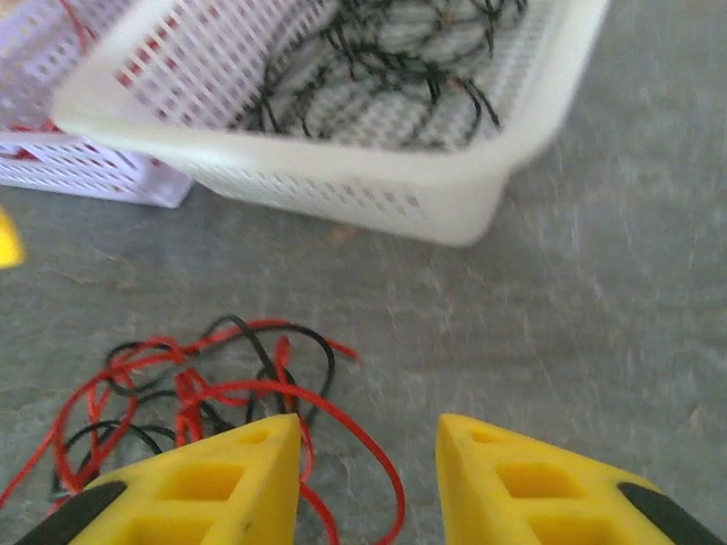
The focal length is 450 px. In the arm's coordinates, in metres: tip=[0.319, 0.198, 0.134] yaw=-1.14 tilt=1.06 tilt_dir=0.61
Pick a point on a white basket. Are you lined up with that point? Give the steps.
White basket: pixel (167, 80)
Where the gripper would land if it went straight down: (452, 495)
Error right in the image ≈ -0.145 m
Error up in the image ≈ 0.233 m
Image right, in the arm's axes = (cos(yaw), sin(yaw)) = (cos(-1.14), sin(-1.14)) = (0.418, -0.909)
Image up, in the arm's axes = (-sin(yaw), cos(yaw)) = (0.909, 0.418)
Move = error right × image right + error up × image up = -0.145 × (0.418, -0.909) + 0.233 × (0.909, 0.418) = (0.151, 0.229) m
Goal = tip + move = (0.319, 0.198) + (0.151, 0.229) = (0.470, 0.427) m
Distance to move = √(0.151² + 0.229²) = 0.274 m
Lined up (within 0.02 m)? 0.274 ≥ 0.02, so no
